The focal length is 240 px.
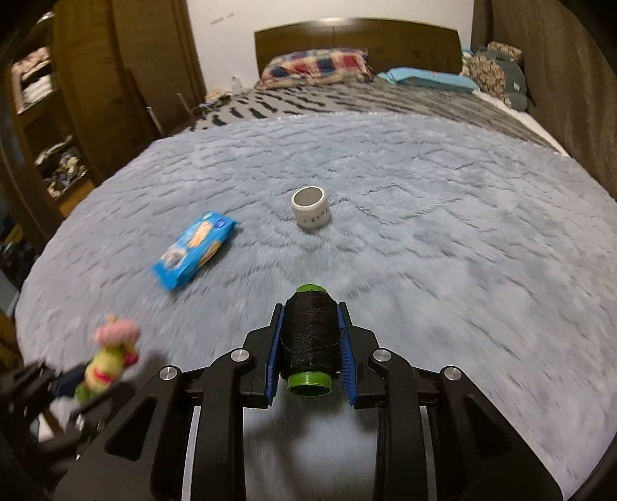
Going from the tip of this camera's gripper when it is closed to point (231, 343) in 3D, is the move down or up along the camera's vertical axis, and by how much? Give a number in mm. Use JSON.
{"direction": "down", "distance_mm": 25}

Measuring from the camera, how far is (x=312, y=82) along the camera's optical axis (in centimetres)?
105.7

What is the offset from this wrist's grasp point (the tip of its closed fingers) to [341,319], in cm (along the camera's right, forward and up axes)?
(1.4, -2.5, 0.7)

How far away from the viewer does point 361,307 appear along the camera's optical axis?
6.07 inches

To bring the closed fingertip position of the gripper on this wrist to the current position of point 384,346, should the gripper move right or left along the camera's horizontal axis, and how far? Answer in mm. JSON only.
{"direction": "right", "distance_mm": 45}

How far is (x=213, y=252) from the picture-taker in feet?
0.668

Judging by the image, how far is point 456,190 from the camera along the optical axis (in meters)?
0.233

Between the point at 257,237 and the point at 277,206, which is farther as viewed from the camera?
the point at 277,206

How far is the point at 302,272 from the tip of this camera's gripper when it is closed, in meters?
0.061

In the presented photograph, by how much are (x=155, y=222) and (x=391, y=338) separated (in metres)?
0.301

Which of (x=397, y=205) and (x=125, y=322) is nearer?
(x=125, y=322)

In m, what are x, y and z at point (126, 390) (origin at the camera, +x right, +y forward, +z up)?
(-0.119, 0.101, -0.090)

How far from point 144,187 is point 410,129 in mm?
520

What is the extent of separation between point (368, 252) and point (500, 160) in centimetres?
34.0

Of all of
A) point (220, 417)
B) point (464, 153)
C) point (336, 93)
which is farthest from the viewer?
point (336, 93)

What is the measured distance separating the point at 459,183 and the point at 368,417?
27.1cm

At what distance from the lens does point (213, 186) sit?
0.310 m

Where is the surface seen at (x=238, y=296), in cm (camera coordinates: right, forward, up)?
(-5.4, 17.7, -3.3)

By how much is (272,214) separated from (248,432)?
20.1cm

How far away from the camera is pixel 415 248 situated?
0.600ft

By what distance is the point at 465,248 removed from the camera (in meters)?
0.172

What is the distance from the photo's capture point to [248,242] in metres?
0.218

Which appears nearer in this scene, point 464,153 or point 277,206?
point 277,206

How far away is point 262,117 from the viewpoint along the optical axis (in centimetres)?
68.4

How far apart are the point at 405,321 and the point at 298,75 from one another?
4.624 feet

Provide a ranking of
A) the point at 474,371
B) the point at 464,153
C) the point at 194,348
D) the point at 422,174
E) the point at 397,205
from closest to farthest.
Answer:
the point at 474,371, the point at 194,348, the point at 397,205, the point at 422,174, the point at 464,153

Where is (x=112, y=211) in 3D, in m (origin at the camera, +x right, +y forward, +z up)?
(-0.363, 0.326, 0.079)
